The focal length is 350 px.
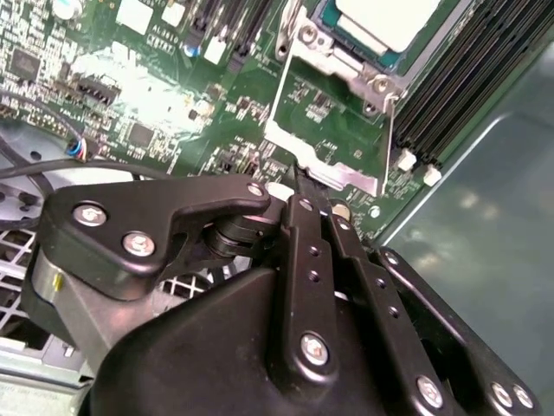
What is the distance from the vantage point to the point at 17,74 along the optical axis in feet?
0.53

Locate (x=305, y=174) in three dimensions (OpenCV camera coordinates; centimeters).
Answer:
(1.4, -1.4, 15.6)

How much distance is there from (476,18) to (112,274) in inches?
7.70

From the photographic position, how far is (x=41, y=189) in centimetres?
17.6

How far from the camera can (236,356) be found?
62mm

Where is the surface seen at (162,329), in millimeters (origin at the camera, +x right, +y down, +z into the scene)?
(-20, 22, 60)

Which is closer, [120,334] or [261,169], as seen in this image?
[120,334]

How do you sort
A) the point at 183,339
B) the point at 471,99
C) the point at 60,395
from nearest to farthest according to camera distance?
1. the point at 183,339
2. the point at 60,395
3. the point at 471,99

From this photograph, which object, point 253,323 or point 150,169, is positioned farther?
point 150,169

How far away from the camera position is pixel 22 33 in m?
0.15

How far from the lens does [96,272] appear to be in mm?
67

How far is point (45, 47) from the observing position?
0.513ft

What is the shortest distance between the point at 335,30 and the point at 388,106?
4.9cm

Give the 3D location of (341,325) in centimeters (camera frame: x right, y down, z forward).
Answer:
(1.6, 2.9, 8.2)

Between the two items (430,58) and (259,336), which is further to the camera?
(430,58)

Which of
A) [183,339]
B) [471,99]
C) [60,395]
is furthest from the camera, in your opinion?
[471,99]

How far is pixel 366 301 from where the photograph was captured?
8.6 cm

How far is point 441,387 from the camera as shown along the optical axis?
6.8 centimetres

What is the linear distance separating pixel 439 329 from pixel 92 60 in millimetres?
181

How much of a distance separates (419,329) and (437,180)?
4.59 inches

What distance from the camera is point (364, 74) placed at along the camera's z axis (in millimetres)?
173

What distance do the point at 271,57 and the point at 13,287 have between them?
0.566 feet

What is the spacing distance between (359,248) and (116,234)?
3.01 inches
